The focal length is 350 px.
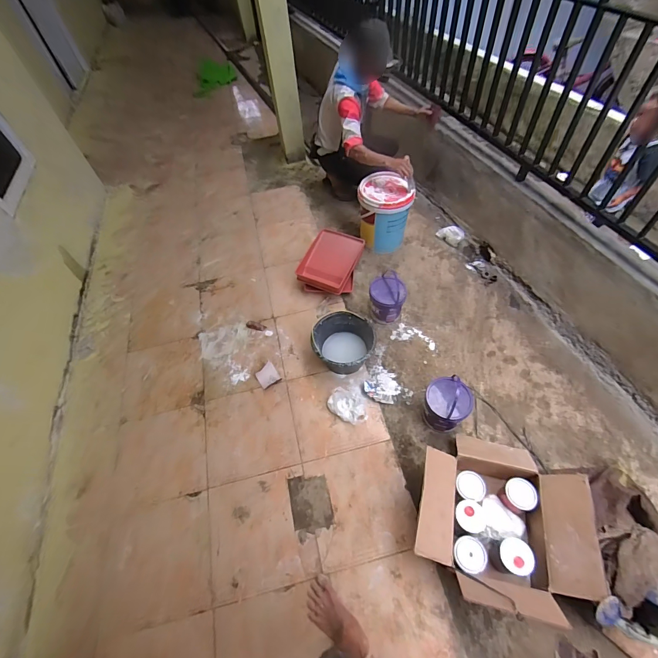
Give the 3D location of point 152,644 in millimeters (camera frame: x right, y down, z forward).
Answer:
(-606, 1081, 1203)

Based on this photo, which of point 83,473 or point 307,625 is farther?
point 83,473

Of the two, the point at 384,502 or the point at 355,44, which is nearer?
the point at 384,502

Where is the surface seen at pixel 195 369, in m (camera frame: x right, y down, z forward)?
(-0.682, 0.208, 1.794)

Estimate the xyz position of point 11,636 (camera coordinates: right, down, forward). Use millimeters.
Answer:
(-1071, 1036, 1184)

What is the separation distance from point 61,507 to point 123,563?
1.282 ft

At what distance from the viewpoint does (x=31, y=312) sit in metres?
1.622

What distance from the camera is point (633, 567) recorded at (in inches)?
38.75

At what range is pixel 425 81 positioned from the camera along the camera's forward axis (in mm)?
2146

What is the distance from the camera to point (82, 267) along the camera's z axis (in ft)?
6.959

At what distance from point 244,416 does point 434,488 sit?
863mm

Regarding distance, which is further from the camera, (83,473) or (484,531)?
(83,473)

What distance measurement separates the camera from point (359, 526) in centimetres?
133.9

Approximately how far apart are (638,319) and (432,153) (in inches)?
59.08

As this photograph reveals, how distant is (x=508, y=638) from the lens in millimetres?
1123

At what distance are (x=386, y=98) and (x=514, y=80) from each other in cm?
76.7

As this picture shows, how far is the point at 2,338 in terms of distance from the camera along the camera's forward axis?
4.755 feet

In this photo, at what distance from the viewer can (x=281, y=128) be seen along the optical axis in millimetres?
2566

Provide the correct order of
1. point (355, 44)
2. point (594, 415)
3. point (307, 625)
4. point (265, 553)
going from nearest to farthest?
1. point (307, 625)
2. point (265, 553)
3. point (594, 415)
4. point (355, 44)

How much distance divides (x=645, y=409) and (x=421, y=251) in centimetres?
130.6

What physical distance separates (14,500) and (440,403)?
5.587 feet

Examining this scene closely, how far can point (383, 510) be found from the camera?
1.365 meters

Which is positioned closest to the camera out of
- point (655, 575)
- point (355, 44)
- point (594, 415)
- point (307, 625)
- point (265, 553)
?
point (655, 575)
